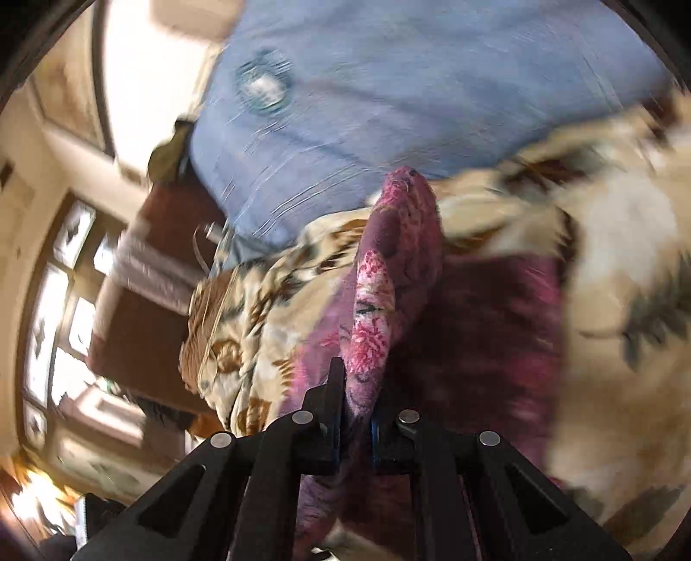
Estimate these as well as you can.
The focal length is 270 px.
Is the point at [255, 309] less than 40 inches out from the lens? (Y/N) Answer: Y
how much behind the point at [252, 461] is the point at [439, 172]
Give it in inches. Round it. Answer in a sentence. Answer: The depth offset of the point at [439, 172] relative to the point at [252, 461] is 9 inches.
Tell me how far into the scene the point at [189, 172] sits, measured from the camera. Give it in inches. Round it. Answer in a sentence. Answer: The z-distance from the camera to the point at [189, 172] is 29 inches.
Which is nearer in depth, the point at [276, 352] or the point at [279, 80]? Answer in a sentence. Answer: Comparing the point at [276, 352] and the point at [279, 80], the smaller distance from the camera belongs to the point at [279, 80].
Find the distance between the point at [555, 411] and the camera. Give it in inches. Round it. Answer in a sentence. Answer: The distance from the camera to the point at [555, 411] comes out to 5 inches.
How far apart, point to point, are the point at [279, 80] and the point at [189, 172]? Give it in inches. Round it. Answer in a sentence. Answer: The actual distance between the point at [279, 80] and the point at [189, 172] is close to 25 inches.
